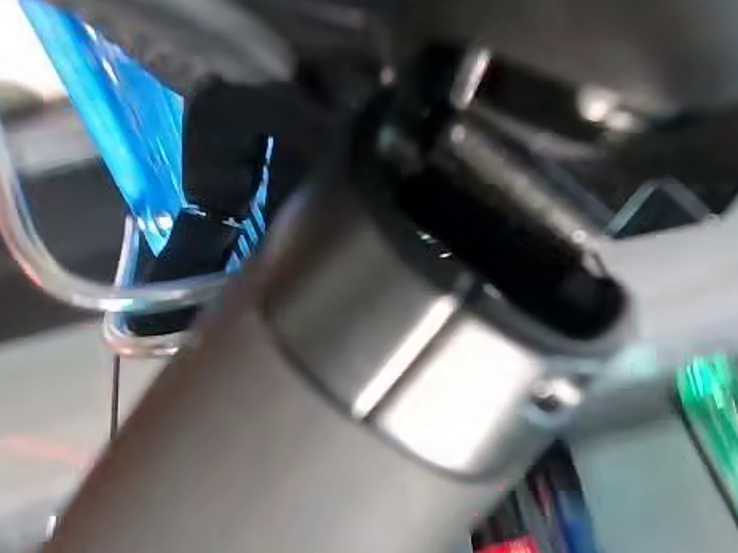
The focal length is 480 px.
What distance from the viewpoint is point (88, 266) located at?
0.698 m

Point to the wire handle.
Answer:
(3, 214)

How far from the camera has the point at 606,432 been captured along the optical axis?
0.576 metres

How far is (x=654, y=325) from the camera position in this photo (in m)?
0.371

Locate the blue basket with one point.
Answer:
(115, 106)

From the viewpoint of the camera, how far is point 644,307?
0.374 m

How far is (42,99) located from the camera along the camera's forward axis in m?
0.597

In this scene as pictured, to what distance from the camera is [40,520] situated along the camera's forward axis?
0.390 m

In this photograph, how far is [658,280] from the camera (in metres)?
0.393
